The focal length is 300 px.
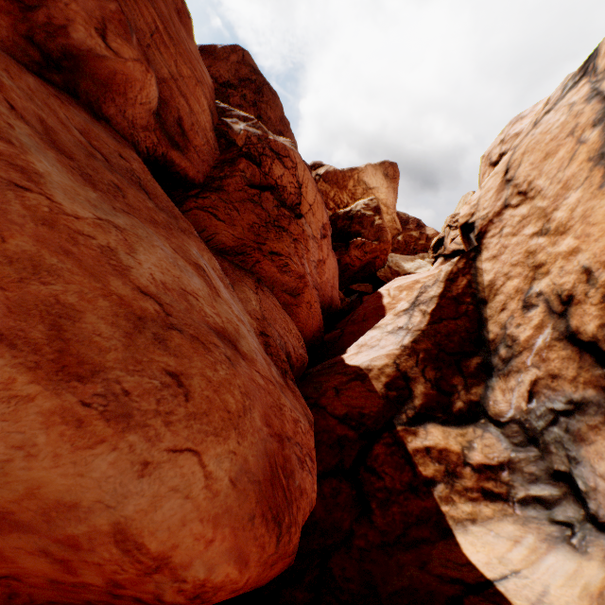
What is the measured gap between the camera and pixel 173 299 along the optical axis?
6.01 m

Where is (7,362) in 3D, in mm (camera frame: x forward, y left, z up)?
(3621, 3536, -719)

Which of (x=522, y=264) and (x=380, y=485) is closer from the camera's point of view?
(x=380, y=485)

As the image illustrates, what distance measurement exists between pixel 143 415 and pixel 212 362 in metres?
1.51

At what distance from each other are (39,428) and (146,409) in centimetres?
114

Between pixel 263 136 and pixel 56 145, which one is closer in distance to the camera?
pixel 56 145

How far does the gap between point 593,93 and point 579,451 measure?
10.8 metres

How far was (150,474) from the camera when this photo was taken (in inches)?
157

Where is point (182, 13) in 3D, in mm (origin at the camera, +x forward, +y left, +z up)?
(20203, 7987, 19288)

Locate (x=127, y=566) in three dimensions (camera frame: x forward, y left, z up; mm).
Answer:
(3936, 2281, -3437)

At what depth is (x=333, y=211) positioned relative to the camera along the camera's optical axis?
56625 millimetres

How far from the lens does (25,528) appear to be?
12.2 feet

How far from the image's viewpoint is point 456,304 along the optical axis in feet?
40.0

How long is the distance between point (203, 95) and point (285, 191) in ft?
24.0

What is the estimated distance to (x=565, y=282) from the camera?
28.8 feet

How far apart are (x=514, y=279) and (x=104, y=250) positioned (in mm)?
12197

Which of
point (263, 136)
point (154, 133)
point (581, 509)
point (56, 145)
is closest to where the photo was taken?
point (56, 145)

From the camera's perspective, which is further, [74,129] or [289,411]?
[74,129]

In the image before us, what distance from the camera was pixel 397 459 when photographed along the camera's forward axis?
9688mm

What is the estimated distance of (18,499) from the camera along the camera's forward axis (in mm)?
3609

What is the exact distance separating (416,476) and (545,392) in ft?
14.9

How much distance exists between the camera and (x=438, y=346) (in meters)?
11.7

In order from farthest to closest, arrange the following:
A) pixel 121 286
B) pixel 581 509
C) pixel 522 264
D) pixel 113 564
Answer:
1. pixel 522 264
2. pixel 581 509
3. pixel 121 286
4. pixel 113 564
